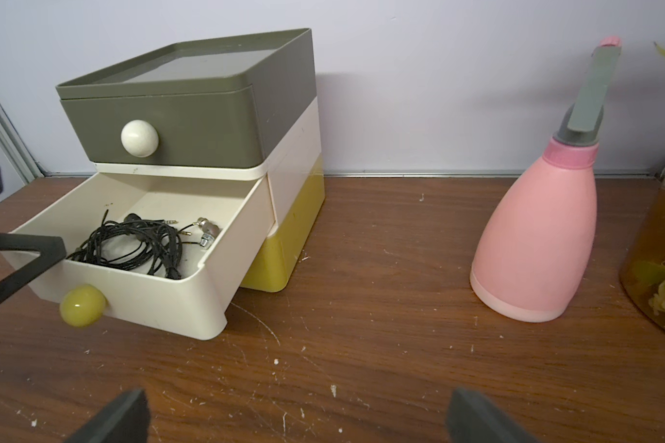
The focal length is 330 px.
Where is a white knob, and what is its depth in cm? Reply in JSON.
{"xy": [139, 134], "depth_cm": 27.5}
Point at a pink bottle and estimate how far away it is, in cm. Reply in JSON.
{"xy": [537, 241], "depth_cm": 26.3}
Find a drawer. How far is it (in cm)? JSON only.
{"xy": [180, 306], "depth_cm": 22.8}
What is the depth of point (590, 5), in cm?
37.9
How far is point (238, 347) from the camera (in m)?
0.327
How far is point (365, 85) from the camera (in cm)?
48.3
